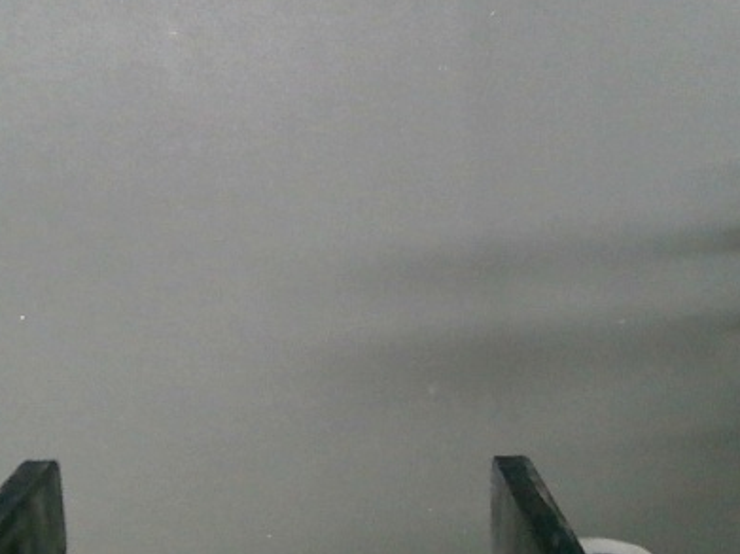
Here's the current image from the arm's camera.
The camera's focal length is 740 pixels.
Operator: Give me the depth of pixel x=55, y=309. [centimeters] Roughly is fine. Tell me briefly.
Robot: Its depth is about 56cm.
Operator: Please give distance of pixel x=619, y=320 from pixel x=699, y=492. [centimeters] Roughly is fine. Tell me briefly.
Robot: Approximately 16cm.
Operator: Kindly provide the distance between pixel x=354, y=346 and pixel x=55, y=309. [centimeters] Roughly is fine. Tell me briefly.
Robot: It's about 24cm.
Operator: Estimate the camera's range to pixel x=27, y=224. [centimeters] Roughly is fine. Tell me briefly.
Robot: I'd say 54cm.
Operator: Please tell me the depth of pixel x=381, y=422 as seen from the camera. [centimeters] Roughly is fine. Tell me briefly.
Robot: About 60cm.
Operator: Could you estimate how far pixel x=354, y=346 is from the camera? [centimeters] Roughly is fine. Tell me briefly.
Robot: Estimated at 58cm.
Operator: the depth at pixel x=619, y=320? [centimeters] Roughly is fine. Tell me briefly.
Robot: Roughly 58cm.
